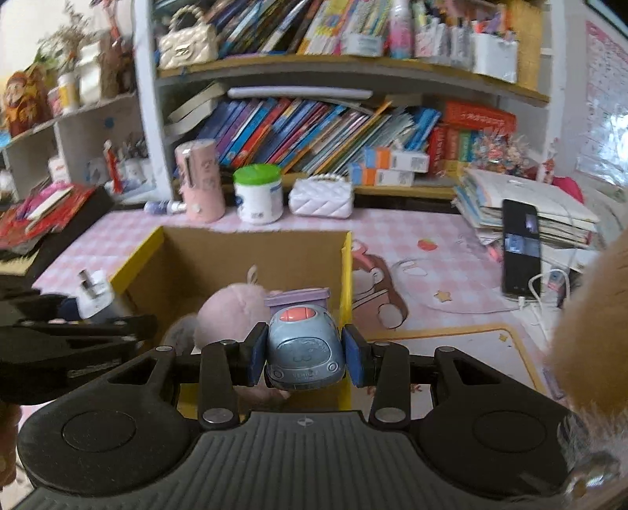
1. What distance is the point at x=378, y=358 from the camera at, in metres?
0.092 metres.
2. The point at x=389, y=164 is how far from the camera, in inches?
It's roughly 24.2 inches from the lens.
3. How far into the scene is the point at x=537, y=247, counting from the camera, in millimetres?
Approximately 370 millimetres.
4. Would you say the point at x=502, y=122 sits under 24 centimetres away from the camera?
no
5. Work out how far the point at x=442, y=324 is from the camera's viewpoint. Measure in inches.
Maybe 14.1 inches.
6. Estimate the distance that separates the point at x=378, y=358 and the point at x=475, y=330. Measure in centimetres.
My estimate is 33.3 centimetres.
